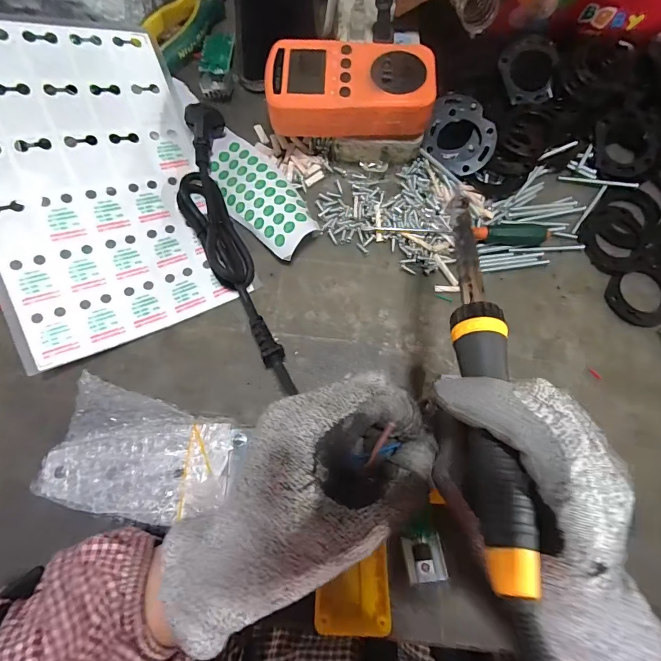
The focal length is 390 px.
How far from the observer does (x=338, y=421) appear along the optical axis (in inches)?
6.56

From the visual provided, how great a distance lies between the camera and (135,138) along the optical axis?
32.6 centimetres

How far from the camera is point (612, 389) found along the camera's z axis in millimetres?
294

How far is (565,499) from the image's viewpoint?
0.448ft

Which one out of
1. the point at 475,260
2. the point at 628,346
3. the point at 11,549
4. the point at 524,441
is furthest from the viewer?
the point at 628,346

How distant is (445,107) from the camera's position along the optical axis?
1.074 ft

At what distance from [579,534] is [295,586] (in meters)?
0.114

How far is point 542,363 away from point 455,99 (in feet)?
0.759

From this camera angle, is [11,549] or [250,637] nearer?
[11,549]

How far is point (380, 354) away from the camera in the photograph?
12.03 inches

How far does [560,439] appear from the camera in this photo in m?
0.131

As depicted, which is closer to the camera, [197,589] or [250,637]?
[197,589]

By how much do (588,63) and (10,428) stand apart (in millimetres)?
546

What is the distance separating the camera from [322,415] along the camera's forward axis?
0.553 feet

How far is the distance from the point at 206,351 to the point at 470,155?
0.273 m

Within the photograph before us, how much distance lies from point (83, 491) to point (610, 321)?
40.5 cm

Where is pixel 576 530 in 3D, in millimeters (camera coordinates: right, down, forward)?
(89, 72, 139)

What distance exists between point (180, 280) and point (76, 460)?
5.85 inches

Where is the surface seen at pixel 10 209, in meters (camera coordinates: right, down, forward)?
(-0.234, -0.089, 0.283)

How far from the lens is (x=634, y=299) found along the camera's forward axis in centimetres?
31.0

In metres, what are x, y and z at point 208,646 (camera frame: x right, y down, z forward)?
(-0.053, 0.137, 0.167)

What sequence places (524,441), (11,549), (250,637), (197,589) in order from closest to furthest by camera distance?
(524,441)
(197,589)
(11,549)
(250,637)

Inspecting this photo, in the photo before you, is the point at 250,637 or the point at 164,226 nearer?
the point at 164,226
